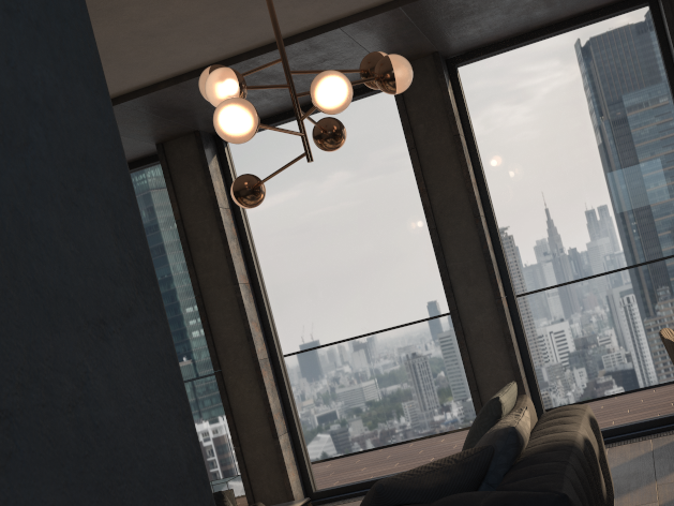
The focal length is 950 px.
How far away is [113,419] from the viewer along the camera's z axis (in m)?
0.66

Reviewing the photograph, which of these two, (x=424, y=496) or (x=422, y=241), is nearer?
(x=424, y=496)

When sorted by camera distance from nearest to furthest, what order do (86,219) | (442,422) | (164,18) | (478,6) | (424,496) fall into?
(86,219) < (424,496) < (164,18) < (478,6) < (442,422)

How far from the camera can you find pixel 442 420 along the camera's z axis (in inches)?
278

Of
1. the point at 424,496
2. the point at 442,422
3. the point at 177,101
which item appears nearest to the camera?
the point at 424,496

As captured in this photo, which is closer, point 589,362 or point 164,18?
point 164,18

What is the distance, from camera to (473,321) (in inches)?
265

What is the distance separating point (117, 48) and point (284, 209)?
7.64 feet

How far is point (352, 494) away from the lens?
715 cm

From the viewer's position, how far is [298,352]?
7422mm

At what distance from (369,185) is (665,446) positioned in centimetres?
290

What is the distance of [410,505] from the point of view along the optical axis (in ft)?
10.1

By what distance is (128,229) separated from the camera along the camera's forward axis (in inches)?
29.8

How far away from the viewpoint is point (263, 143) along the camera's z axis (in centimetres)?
753

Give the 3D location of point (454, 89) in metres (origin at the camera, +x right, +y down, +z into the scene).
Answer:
(0.87, -1.19, 7.04)

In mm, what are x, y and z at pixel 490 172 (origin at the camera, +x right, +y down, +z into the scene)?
(1131, -593, 6989)

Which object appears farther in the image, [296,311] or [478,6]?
[296,311]

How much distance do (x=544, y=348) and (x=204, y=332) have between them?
260cm

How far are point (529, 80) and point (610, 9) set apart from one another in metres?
0.73

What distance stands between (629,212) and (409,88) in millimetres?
1808

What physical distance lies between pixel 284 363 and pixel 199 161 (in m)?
1.69

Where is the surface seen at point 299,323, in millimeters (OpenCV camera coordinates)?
(-292, 552, 7423)

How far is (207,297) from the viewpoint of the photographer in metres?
7.37
